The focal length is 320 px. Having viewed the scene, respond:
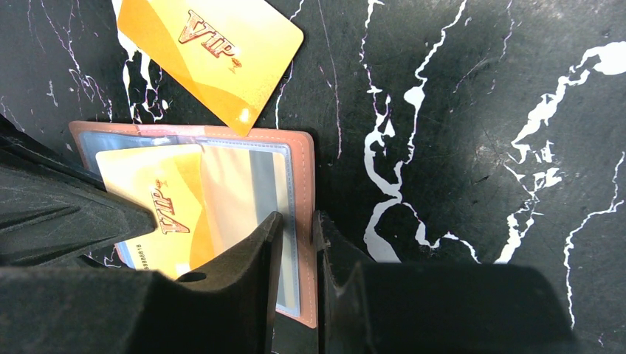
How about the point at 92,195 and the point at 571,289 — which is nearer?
the point at 571,289

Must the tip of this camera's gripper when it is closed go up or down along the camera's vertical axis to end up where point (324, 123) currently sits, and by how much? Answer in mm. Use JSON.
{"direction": "up", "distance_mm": 41}

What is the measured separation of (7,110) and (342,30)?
0.247m

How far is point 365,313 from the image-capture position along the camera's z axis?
0.126 feet

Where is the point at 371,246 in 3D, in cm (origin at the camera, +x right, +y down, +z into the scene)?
(2.7, 3.1, 14.7)

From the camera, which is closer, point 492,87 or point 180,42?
point 492,87

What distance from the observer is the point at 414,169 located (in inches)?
4.98

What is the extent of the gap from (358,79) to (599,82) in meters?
0.074

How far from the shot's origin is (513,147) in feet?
0.362

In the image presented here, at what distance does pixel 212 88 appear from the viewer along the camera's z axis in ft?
0.477

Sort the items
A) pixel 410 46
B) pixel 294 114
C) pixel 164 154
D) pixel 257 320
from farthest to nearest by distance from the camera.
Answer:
1. pixel 164 154
2. pixel 294 114
3. pixel 410 46
4. pixel 257 320

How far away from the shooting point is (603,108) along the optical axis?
0.097 metres

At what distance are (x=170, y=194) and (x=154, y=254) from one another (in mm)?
45

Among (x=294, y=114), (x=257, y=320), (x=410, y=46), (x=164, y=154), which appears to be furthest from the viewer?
(x=164, y=154)

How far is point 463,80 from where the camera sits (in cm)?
10.8

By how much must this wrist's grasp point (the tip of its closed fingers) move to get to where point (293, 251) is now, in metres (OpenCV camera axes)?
(-0.002, 0.017, 0.007)

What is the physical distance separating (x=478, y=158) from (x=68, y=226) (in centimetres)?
18.9

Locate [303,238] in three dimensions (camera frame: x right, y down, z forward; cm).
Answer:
(-0.5, 2.8, 15.2)

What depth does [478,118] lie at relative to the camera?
11.1 centimetres

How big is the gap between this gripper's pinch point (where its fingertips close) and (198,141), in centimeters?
6.2

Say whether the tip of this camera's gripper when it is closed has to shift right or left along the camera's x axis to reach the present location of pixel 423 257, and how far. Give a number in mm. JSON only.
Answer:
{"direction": "right", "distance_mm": 56}

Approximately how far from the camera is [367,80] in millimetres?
121

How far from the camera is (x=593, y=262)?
114 mm

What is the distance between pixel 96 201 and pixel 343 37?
0.141 m

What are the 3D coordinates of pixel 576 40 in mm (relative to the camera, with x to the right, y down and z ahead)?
(78, -41, 94)

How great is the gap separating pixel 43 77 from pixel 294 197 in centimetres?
17.7

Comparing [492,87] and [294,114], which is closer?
[492,87]
